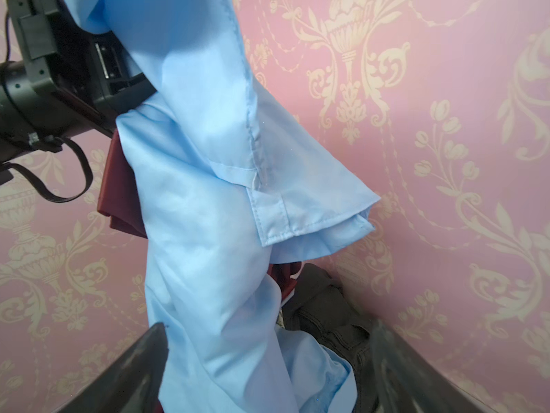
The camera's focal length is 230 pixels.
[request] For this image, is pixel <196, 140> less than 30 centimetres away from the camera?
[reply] Yes
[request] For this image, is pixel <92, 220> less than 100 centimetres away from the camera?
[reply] Yes
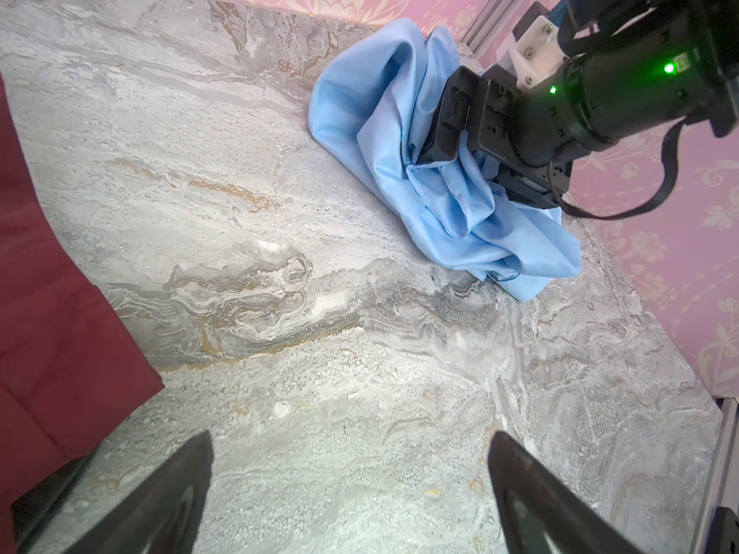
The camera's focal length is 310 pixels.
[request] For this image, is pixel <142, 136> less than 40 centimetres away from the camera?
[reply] Yes
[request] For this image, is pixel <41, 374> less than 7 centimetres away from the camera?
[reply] No
